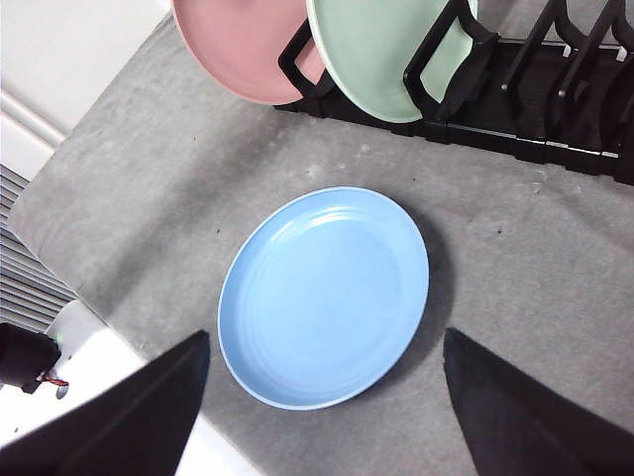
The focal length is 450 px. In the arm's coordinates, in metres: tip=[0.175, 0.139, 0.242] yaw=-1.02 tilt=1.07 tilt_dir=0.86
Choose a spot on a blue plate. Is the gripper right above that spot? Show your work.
Blue plate: pixel (324, 296)
Where the gripper would land: (494, 465)
Error right in the image ≈ -0.112 m
Error up in the image ≈ 0.137 m
Image right, in the arm's axes = (cos(yaw), sin(yaw)) = (cos(-1.02), sin(-1.02)) = (0.523, -0.852)
Image up, in the arm's axes = (-sin(yaw), cos(yaw)) = (0.852, 0.523)
Move = error right * image right + error up * image up = -0.112 * (0.523, -0.852) + 0.137 * (0.852, 0.523) = (0.058, 0.167) m
Target = tip + move = (0.175, 0.139) + (0.058, 0.167) = (0.233, 0.306) m
Length of the move = sqrt(0.058^2 + 0.167^2) = 0.177 m
Lined up (within 0.02 m)? 0.177 >= 0.02, so no
